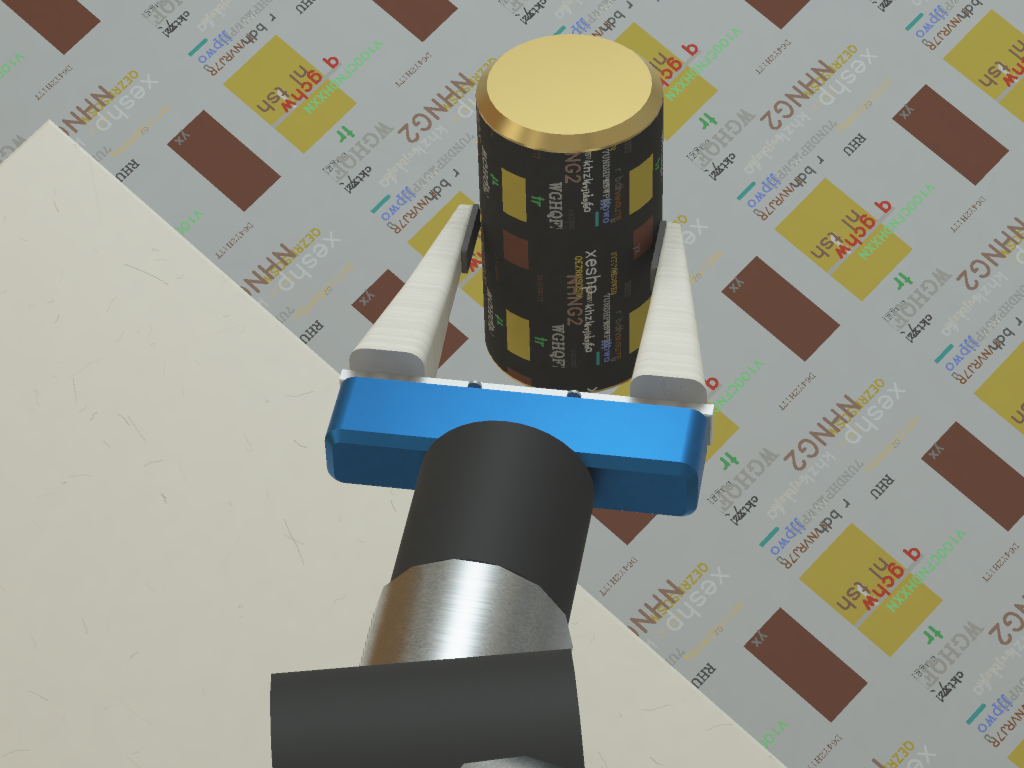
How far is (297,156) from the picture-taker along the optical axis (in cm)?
231.9

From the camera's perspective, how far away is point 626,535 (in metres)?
2.214

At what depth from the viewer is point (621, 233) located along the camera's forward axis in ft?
3.866

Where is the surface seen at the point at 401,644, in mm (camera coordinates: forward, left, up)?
(1017, 34, -80)

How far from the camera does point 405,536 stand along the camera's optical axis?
1071 mm

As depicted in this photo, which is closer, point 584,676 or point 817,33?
point 584,676

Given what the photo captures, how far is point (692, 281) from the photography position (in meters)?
2.281

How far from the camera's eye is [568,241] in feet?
3.853

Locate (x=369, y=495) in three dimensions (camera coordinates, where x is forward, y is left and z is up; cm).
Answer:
(146.2, 6.3, -4.9)

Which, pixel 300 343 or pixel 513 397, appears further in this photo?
pixel 300 343

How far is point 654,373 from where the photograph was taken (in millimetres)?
1121

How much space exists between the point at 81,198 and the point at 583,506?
498 millimetres

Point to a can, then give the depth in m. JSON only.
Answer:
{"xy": [568, 208], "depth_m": 1.164}

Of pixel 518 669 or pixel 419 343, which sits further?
pixel 419 343

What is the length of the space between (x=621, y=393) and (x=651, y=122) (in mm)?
1097

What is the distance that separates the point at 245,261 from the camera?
2290mm

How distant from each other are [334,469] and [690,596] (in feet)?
3.601

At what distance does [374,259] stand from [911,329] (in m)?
0.370
